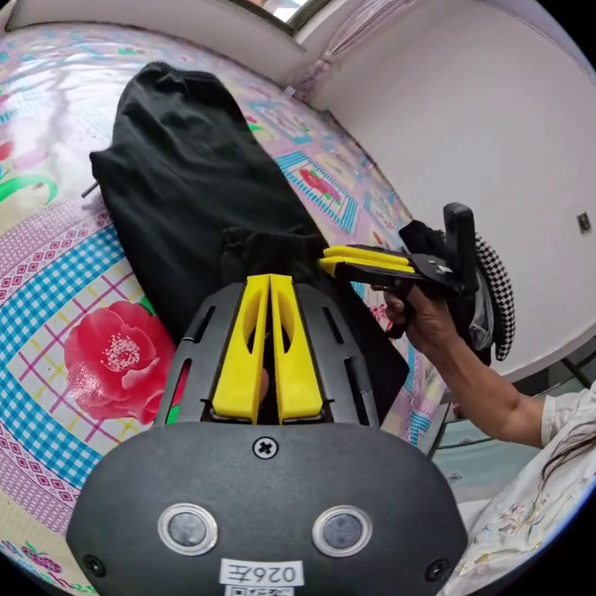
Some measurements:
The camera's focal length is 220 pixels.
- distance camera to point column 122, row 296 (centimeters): 12
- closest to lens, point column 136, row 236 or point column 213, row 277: point column 136, row 236
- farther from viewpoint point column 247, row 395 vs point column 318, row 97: point column 318, row 97
